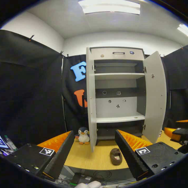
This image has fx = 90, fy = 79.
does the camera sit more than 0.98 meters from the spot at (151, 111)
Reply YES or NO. NO
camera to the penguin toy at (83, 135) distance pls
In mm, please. 702 millimeters
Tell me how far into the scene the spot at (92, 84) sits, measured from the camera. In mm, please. 524 millimeters
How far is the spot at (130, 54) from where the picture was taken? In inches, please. 23.3 inches
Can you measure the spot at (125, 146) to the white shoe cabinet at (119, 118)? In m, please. 0.639 meters
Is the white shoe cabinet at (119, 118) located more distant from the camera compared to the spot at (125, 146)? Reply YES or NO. YES
